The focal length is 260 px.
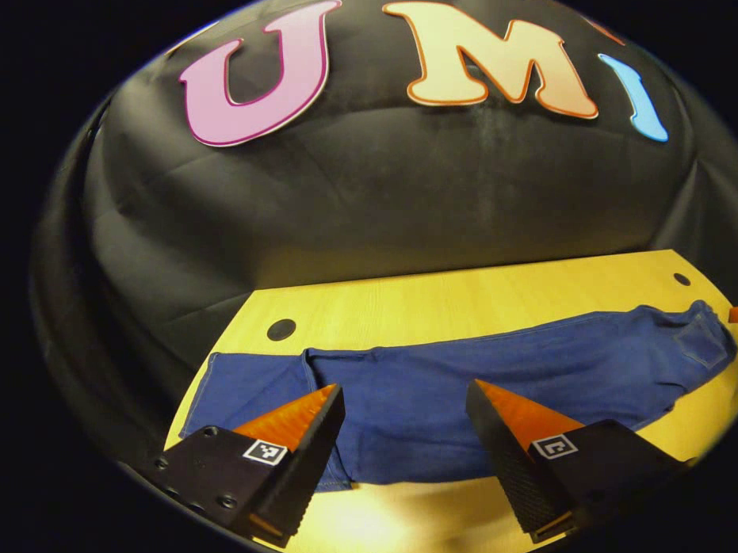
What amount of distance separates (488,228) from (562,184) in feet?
0.47

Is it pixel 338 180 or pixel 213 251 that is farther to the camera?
pixel 213 251

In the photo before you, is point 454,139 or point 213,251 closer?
point 454,139

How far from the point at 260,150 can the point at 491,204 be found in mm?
335

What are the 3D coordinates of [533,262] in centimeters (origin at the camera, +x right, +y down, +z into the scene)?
(30.2, -3.2, 39.9)

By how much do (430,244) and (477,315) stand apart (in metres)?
0.15

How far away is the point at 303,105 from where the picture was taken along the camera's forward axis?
0.23m

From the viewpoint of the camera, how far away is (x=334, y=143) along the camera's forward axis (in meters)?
0.27

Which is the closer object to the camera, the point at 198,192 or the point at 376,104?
the point at 376,104

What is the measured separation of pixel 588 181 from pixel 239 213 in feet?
1.80

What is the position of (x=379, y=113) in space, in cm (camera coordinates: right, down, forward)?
(0.4, -21.6, 23.9)

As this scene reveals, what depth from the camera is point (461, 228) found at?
1.181 ft

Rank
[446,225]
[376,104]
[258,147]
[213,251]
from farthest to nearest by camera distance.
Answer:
[213,251] → [446,225] → [258,147] → [376,104]

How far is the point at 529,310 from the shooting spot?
305mm

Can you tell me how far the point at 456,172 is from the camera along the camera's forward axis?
0.28 m

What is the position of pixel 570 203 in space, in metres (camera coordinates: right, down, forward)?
(0.304, -0.134, 0.284)

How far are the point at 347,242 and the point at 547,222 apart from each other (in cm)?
33.0

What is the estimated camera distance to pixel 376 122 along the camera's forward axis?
24.8cm

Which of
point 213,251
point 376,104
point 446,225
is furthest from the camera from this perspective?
point 213,251

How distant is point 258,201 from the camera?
35.2cm

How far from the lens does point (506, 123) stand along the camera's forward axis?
0.22m

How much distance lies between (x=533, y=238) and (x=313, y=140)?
0.37m

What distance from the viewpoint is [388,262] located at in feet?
1.42
